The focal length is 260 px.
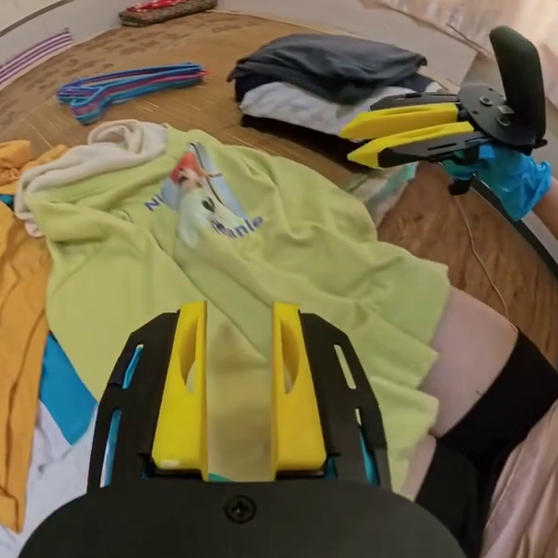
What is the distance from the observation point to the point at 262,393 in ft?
0.844

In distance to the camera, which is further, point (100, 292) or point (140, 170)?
point (140, 170)

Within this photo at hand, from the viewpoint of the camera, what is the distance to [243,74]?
1.616 feet

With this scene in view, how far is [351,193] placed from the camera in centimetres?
47.2

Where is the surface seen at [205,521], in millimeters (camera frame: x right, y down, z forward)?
(-14, 49, 37)

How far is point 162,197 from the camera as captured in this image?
0.364 m

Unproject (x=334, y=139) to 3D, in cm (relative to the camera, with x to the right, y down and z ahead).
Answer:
(11.3, -27.4, 48.0)

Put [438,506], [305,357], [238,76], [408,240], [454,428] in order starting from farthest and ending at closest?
[408,240] > [238,76] > [454,428] > [438,506] > [305,357]

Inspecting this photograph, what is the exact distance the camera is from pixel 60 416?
22.9 centimetres

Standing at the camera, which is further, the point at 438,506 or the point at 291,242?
the point at 291,242

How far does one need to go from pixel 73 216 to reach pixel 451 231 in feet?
5.427

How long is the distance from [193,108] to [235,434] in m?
0.709

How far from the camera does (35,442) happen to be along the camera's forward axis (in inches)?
8.01

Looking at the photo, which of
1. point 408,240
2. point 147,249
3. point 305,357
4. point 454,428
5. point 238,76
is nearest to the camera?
point 305,357

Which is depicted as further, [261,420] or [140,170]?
[140,170]

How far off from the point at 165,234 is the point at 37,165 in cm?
39.0

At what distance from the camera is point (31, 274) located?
0.913 ft

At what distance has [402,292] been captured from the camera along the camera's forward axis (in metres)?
0.336

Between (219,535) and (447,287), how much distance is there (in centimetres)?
38.4

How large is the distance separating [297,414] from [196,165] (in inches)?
14.62

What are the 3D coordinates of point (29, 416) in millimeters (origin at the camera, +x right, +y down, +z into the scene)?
(-326, 174, 213)

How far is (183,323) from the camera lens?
9.9 centimetres

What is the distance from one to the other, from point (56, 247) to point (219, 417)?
0.335m
